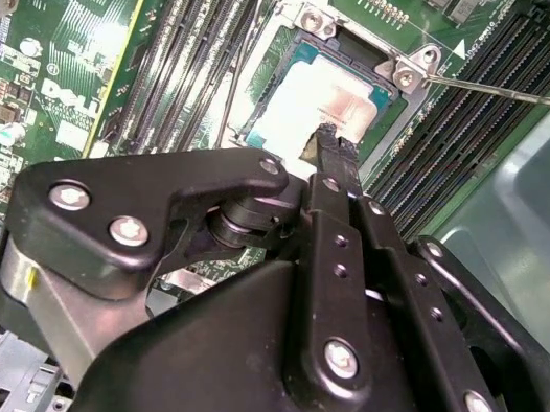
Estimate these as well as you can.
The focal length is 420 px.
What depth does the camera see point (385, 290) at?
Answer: It's 0.094 m away.
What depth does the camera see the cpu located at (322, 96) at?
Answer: It's 0.173 m away.
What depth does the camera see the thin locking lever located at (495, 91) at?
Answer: It's 0.130 m away.
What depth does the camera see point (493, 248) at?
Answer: It's 0.181 m away.
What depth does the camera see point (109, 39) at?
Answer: It's 0.174 m away.
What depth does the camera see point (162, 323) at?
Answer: It's 0.064 m away.
